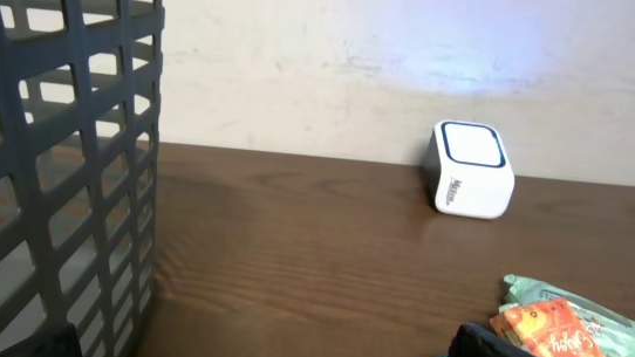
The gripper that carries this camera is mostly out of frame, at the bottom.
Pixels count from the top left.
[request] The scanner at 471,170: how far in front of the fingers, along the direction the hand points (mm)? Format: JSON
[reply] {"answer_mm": 351}
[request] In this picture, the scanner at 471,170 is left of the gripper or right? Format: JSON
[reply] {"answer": "right"}
